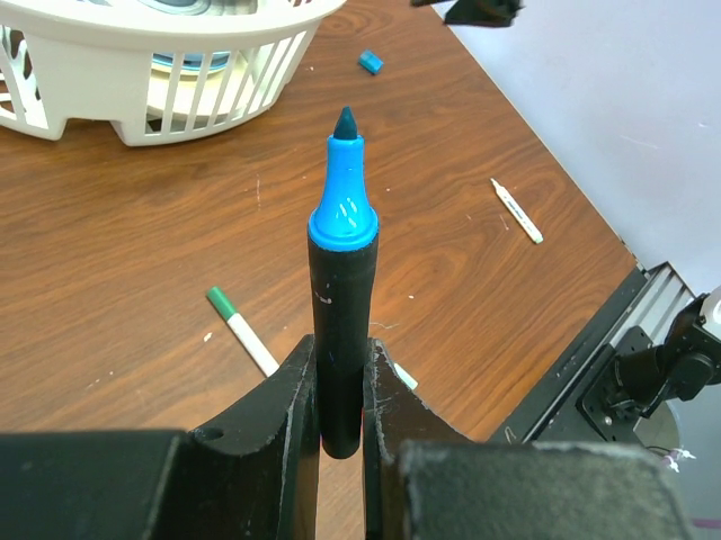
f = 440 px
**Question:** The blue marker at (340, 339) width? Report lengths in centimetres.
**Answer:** 1.4 cm

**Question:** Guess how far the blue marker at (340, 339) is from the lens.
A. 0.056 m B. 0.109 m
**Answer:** B.

